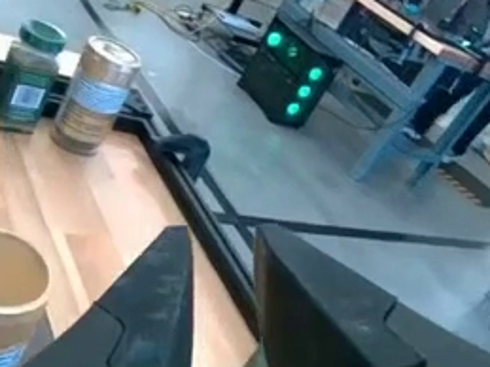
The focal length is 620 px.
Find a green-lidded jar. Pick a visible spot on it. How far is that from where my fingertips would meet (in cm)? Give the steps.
Where the fingertips would meet: pixel (216, 261), depth ≈ 10.9 cm
Green-lidded jar: pixel (33, 69), depth ≈ 58.8 cm
Ahead = object depth − fingertip depth = 58.8 − 10.9 = 47.9 cm
Right of the fingertips ≈ -12.9 cm
Down from the fingertips ≈ -10.3 cm
Total distance = √(ahead² + right² + down²) = √(47.9² + (-12.9)² + (-10.3)²) = 50.7 cm
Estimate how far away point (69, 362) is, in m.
0.062
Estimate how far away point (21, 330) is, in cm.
28.5
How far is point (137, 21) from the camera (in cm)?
403.3
